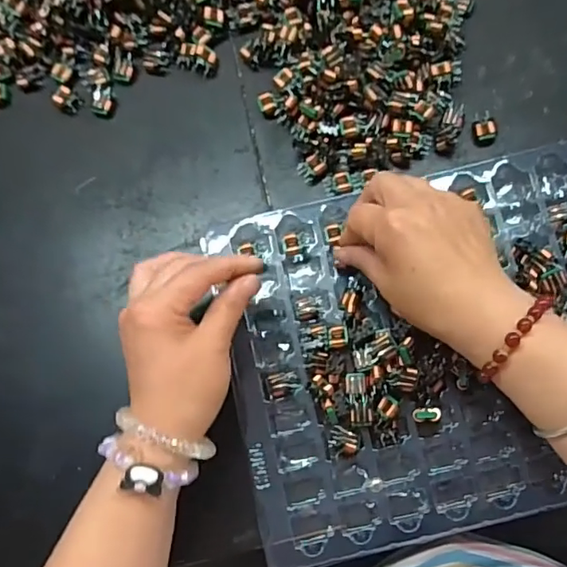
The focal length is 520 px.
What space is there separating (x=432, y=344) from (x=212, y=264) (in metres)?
0.141

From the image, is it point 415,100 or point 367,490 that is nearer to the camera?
point 367,490

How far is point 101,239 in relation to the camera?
418 millimetres

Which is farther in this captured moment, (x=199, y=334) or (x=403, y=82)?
(x=403, y=82)

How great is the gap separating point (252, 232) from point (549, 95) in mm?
243

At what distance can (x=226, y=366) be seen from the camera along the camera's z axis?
0.310 metres

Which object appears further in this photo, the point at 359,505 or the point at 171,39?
the point at 171,39

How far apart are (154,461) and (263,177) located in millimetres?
222

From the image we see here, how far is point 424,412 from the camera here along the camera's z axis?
12.27 inches

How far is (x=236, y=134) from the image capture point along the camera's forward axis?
0.427 meters

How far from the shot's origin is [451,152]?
390 mm

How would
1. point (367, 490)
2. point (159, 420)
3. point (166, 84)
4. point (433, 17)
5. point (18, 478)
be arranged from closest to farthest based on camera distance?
point (159, 420) < point (367, 490) < point (18, 478) < point (433, 17) < point (166, 84)

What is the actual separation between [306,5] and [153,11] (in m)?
0.115

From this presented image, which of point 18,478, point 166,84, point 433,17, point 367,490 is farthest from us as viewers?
point 166,84

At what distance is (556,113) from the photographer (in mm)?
389

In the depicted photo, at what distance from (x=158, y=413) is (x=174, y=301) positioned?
0.062 m

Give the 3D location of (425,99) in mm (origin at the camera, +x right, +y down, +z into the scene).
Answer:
(107, -126, 394)

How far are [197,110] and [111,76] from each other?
7.0 centimetres

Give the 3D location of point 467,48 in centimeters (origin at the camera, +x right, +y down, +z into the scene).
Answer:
(14.2, -16.8, 41.2)

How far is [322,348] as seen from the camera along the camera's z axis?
33.8 centimetres

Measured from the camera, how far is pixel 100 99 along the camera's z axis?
0.452m

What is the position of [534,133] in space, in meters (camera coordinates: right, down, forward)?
(0.189, -0.107, 0.387)

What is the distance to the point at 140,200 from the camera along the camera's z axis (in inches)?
16.63
